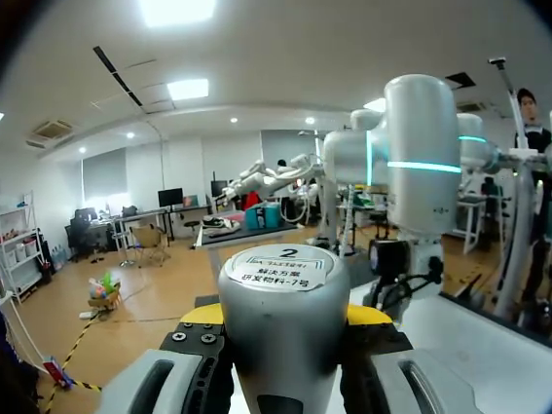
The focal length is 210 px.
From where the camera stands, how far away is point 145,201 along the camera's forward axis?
426.2 cm

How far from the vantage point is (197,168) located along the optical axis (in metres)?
4.684

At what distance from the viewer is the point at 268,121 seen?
444.7 centimetres

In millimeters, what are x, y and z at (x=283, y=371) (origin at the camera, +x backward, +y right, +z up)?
(-60, 2, -63)

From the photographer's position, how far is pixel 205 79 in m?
2.310

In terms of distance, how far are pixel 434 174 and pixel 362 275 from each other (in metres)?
0.548

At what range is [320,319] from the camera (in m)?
0.060

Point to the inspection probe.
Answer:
[280,337]

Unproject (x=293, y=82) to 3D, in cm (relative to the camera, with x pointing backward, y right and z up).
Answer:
(-284.9, 24.4, 199.2)

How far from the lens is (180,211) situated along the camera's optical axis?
4.226 m

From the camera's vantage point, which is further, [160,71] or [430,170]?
[160,71]

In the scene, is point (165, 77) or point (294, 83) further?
point (294, 83)

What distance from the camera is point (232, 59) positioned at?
2021 millimetres

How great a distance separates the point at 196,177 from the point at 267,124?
2.118m

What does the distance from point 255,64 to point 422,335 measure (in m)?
2.936

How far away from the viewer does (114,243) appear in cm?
370.0

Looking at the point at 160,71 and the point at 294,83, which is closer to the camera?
the point at 160,71

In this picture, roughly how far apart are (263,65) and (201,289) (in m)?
2.909
